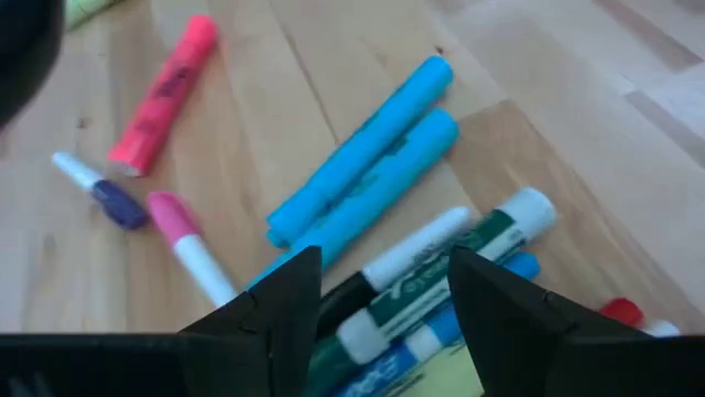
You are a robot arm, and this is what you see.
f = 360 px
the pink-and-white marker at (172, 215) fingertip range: 4.6 inches.
